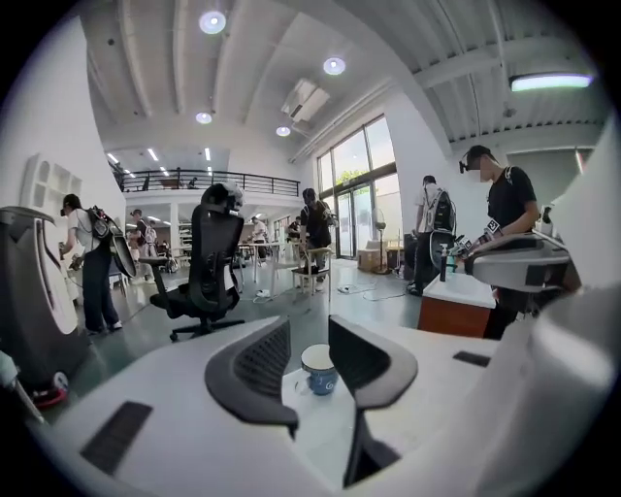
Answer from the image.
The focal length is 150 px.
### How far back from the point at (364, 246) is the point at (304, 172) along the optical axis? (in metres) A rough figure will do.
2.2 metres

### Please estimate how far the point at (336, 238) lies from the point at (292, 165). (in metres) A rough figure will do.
4.5 metres

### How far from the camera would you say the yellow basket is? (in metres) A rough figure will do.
I don't see a yellow basket.

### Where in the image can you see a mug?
(318, 368)

